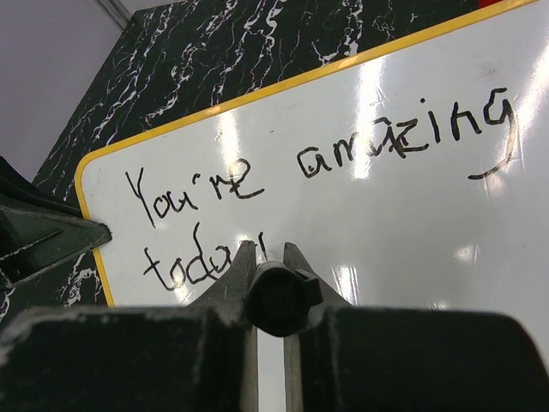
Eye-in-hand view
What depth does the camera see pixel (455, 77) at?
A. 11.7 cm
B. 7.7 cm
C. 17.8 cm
C

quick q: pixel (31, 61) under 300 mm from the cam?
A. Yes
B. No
B

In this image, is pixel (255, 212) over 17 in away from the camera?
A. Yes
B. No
B

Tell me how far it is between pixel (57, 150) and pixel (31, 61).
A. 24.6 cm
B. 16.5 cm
B

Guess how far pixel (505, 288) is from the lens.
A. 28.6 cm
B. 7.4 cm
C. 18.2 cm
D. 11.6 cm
C

